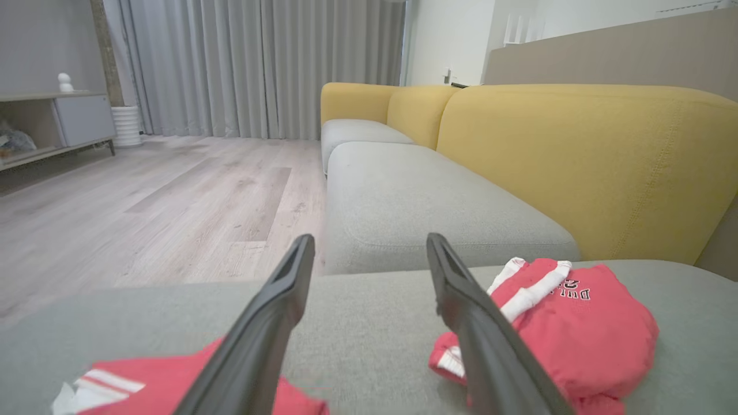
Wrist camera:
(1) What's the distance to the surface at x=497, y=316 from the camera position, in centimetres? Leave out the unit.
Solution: 7.0
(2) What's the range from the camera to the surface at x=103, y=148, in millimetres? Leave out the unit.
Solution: 2367
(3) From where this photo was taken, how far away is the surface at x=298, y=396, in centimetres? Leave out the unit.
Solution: 17.7
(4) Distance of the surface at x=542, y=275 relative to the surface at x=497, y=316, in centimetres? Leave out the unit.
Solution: 36.4
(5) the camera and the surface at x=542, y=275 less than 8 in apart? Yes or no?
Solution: no
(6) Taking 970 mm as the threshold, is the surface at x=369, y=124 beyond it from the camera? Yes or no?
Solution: yes
